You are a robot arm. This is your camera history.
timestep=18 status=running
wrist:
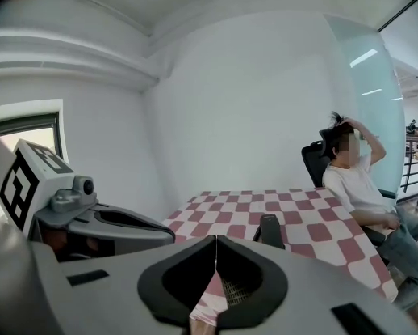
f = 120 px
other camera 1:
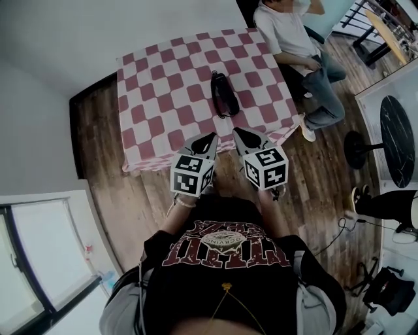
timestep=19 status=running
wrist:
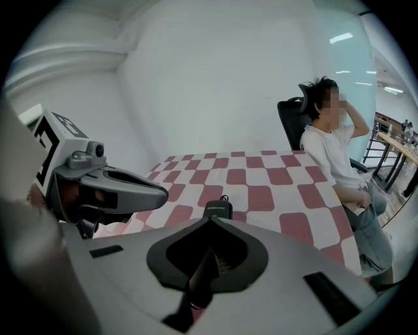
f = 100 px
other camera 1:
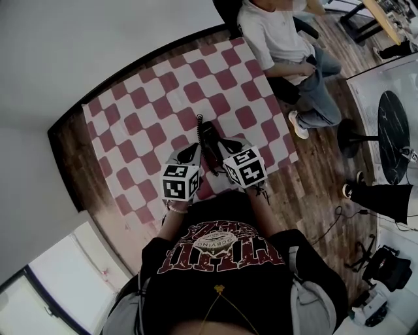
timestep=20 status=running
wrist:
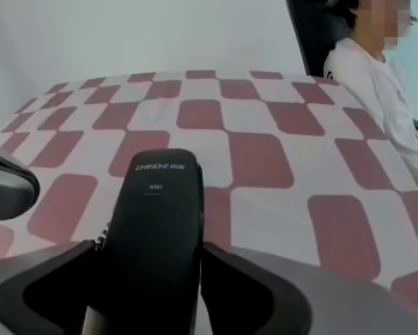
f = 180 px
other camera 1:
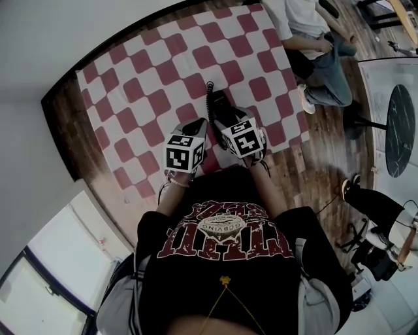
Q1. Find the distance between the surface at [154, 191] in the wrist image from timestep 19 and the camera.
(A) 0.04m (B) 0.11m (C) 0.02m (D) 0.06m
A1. B

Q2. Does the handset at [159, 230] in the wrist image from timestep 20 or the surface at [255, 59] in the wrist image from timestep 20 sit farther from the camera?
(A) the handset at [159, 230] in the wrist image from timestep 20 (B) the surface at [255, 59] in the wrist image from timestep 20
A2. B

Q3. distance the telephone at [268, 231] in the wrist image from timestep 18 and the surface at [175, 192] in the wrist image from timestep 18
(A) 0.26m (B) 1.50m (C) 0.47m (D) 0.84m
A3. B

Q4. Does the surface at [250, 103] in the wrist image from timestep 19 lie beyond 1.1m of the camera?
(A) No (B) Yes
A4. A

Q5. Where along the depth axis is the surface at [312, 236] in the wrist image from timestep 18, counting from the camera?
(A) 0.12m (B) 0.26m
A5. B

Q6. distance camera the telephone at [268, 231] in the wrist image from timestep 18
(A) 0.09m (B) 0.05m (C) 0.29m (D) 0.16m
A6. C

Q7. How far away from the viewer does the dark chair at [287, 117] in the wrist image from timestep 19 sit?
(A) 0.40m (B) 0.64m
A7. A

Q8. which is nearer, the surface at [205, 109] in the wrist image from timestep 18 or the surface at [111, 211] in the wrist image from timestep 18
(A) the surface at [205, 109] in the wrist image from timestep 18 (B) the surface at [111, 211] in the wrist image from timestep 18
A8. B

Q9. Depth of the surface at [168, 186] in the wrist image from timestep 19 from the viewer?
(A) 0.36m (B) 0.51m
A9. A

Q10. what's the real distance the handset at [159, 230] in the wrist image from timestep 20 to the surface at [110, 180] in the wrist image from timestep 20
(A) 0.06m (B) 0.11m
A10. B

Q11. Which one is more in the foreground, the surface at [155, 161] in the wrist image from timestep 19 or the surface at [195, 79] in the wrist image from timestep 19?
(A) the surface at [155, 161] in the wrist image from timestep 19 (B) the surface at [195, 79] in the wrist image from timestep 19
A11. B

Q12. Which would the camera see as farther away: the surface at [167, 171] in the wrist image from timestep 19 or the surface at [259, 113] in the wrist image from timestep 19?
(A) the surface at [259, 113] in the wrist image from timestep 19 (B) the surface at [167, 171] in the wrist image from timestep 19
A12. A

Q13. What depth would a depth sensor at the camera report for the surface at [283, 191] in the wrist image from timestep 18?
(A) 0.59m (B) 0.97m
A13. A

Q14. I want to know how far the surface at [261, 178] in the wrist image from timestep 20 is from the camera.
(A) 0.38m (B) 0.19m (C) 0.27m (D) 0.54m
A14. B

